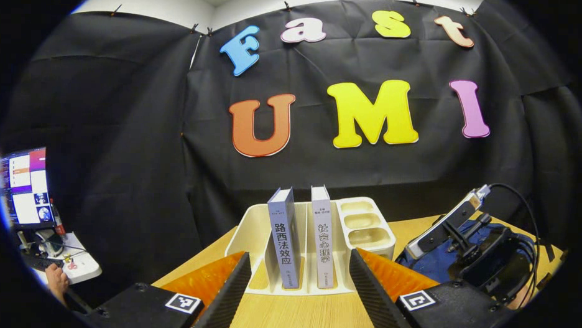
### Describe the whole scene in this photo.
Two books stand upright in a cream-coloured divided tray on a wooden table, with a pair of gripper fingers reaching in from the bottom edge. Behind the table hangs a black cloth backdrop with large colourful letters spelling "Fast UMI". A lit screen is at the left edge, and a device with a cable is on the right.

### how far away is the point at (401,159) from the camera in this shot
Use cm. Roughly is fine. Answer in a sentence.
The distance from the camera to the point at (401,159) is 66 centimeters.

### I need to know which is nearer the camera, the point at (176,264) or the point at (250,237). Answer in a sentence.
Of the point at (250,237) and the point at (176,264), the one nearer the lens is the point at (250,237).

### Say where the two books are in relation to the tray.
The two books are standing upright in the cream-coloured tray, next to each other.

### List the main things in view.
Two books, a divided tray, a wooden table, gripper fingers, colourful letters, a black backdrop, a screen, a device with a cable

